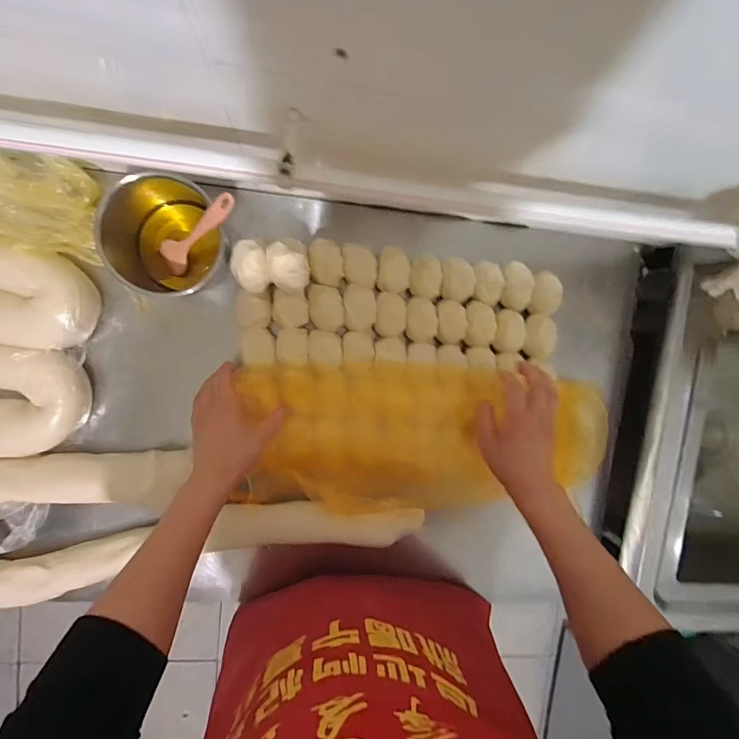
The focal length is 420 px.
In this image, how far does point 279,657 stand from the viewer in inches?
17.18

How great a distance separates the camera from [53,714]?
32.1 cm

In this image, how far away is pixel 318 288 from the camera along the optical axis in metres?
0.565

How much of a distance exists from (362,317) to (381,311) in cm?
2.8

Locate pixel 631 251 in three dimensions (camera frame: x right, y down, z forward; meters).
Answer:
(0.393, -0.177, 0.635)

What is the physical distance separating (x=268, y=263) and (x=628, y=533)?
0.685 meters

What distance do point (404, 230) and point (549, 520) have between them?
43.8 cm

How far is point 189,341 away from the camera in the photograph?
2.042 ft

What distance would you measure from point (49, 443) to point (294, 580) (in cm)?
37.9

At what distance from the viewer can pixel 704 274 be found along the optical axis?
0.587 metres

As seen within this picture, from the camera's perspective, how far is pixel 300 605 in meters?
0.554

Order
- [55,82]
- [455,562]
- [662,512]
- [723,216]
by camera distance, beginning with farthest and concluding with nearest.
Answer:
[455,562], [662,512], [55,82], [723,216]

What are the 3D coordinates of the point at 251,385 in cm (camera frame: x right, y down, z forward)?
(-15.4, 2.1, 55.1)

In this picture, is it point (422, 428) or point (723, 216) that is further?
point (422, 428)

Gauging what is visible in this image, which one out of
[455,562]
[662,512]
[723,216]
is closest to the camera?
[723,216]

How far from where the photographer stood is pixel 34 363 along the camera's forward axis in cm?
51.9

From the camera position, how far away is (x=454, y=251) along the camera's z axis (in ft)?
2.159

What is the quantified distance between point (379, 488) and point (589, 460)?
12.94 inches

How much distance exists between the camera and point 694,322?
0.615 metres

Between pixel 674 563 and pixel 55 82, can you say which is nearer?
pixel 55 82

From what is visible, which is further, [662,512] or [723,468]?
[723,468]

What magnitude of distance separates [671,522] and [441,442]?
1.276 feet

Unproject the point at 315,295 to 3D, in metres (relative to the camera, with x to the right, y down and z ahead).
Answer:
(-0.073, -0.099, 0.568)
